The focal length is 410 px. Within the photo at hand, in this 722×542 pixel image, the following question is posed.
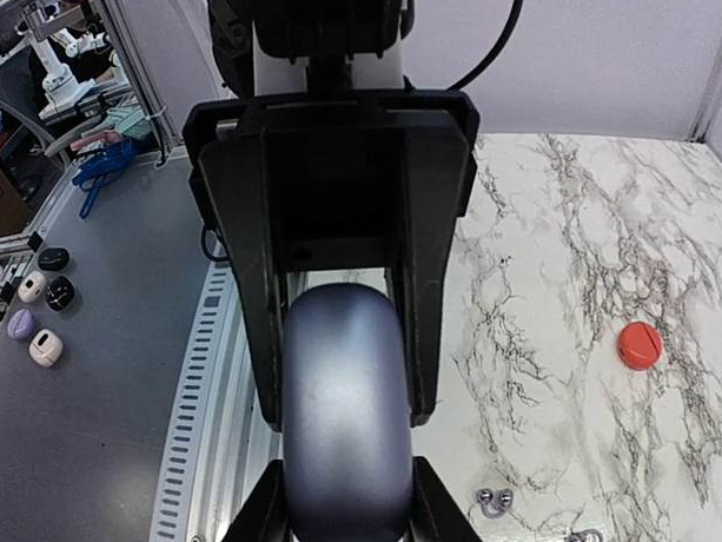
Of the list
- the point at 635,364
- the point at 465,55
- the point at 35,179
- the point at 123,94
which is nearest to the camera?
the point at 635,364

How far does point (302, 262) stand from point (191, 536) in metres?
0.294

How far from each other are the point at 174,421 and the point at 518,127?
2.189ft

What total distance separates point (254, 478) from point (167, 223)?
0.380 meters

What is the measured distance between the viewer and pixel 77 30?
0.777 metres

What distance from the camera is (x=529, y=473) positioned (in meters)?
0.293

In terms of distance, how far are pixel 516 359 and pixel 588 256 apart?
0.167 metres

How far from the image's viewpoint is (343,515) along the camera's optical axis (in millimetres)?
66

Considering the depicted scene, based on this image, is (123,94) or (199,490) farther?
(123,94)

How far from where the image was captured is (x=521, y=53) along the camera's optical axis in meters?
0.532

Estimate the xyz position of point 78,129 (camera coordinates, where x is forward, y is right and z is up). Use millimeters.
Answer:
(970, -851, 432)

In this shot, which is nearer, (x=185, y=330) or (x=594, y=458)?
(x=594, y=458)

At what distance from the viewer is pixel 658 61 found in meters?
0.507

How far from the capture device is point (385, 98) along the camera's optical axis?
0.423 ft

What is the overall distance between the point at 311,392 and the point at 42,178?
3.101m

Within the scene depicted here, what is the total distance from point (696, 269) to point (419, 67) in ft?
1.578

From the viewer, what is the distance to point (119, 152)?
0.626 meters

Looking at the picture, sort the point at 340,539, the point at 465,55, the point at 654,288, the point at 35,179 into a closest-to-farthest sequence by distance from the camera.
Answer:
the point at 340,539
the point at 654,288
the point at 465,55
the point at 35,179

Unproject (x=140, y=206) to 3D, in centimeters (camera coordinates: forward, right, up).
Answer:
(56.7, -34.4, 10.1)

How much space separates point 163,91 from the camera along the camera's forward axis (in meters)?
0.584

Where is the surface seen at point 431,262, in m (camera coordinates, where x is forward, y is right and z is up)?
(0.101, 0.018, 0.002)

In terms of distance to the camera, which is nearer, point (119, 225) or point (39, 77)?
point (119, 225)

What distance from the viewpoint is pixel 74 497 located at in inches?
11.85
